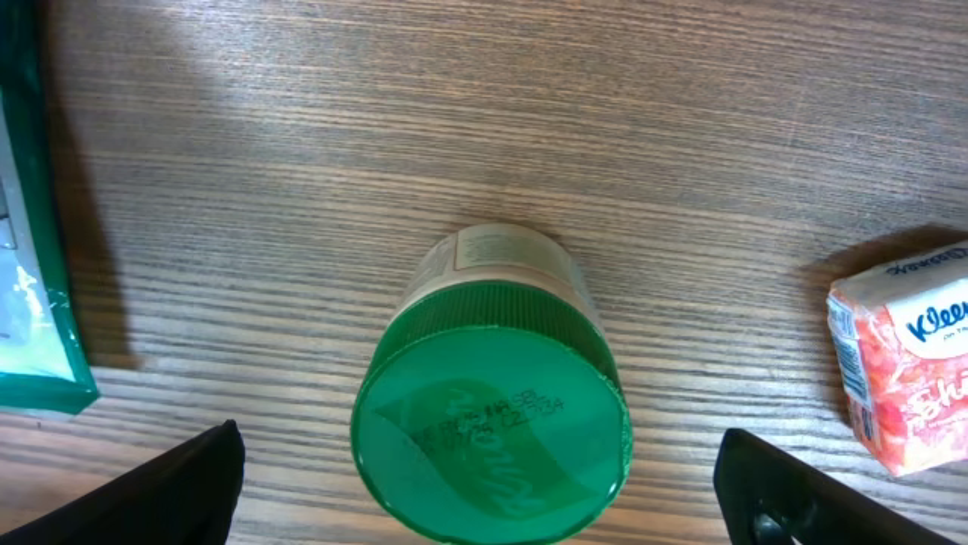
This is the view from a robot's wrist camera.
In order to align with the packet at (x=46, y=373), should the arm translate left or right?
Left.
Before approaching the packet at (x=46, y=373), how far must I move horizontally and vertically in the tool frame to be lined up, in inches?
Left: 7 inches; down: 2 inches.
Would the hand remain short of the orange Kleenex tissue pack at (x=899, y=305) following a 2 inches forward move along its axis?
Yes.
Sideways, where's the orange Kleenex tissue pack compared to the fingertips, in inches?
Right: 5 inches.
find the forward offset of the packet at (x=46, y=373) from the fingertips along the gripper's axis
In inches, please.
Around 4 inches.
